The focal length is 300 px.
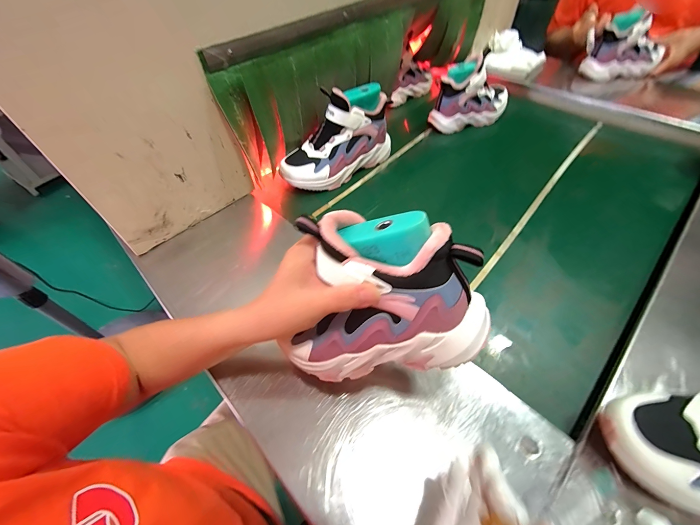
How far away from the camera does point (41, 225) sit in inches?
70.73

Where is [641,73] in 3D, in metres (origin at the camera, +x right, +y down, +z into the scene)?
(0.785, -0.509, 0.817)

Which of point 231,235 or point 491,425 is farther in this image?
point 231,235

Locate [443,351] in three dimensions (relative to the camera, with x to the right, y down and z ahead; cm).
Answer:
(8.0, 7.6, 26.0)

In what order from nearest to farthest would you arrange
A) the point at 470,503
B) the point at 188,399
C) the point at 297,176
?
the point at 470,503 < the point at 297,176 < the point at 188,399

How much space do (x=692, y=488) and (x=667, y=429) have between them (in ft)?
0.145

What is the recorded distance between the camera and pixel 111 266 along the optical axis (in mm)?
1538

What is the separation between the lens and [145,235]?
0.499 m

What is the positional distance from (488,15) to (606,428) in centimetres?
106.2

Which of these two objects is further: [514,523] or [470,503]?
[470,503]

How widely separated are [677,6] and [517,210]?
2.825ft

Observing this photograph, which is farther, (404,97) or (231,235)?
(404,97)

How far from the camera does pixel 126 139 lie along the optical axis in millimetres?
411

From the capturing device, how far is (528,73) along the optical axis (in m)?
0.840

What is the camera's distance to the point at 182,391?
1.143 meters

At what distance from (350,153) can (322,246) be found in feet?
1.377

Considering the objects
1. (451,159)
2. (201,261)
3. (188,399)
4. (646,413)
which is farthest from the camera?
(188,399)

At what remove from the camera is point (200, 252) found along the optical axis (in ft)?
1.729

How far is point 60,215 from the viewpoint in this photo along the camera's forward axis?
1.840 metres

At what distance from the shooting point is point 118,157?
417 mm

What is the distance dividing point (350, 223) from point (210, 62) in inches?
14.30

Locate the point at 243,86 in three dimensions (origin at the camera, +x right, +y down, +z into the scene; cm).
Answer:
(-17.0, -28.0, 48.1)

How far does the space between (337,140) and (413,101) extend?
41.7 centimetres
